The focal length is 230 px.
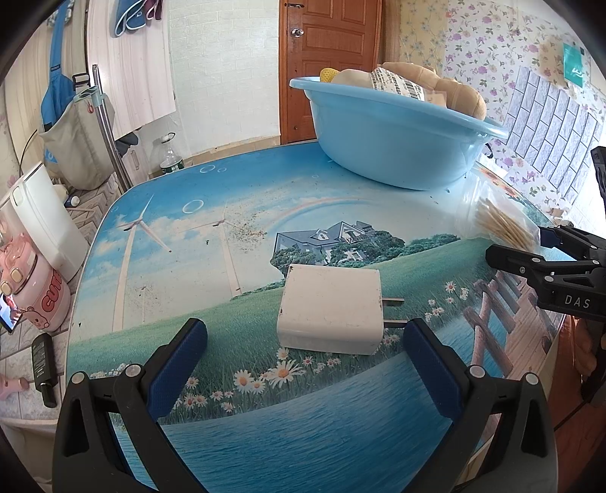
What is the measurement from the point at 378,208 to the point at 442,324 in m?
0.11

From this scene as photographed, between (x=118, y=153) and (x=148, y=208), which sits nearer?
(x=148, y=208)

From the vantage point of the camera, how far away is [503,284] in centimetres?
13.1

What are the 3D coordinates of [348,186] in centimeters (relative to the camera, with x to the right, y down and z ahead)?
(4.2, -6.5, 21.4)

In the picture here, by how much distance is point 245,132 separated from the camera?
1422 mm

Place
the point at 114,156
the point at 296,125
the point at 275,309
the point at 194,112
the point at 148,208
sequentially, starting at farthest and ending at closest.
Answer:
the point at 296,125, the point at 194,112, the point at 114,156, the point at 148,208, the point at 275,309

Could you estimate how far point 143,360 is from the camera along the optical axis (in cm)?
9.7

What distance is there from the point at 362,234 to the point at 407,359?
9.4cm

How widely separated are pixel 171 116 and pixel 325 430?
5.178 feet

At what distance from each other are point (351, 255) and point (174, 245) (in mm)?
132

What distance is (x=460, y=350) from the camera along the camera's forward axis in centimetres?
10.1

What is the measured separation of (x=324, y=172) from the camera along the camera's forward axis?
235 millimetres

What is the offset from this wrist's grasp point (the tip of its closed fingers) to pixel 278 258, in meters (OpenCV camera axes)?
(-0.016, -0.032, 0.020)

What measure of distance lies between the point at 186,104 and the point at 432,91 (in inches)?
57.33

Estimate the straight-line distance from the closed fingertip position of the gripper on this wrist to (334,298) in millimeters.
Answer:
36

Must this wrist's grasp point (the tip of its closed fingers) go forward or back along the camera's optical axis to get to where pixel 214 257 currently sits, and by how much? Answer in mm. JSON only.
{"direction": "forward", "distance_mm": 20}

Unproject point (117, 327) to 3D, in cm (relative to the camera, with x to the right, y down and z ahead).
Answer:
(-12.1, 4.7, 10.9)

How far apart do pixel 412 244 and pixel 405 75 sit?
0.576ft

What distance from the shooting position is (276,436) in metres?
0.08

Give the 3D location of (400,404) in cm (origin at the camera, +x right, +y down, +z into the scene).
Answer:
(4.5, 7.0, 8.6)

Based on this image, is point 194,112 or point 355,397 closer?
point 355,397

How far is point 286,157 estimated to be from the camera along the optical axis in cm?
26.2

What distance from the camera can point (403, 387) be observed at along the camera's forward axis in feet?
0.30

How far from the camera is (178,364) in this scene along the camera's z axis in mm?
76

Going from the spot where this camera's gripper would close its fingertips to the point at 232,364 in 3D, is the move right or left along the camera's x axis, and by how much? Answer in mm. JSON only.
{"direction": "left", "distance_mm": 35}

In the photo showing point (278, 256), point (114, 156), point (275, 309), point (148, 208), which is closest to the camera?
point (275, 309)
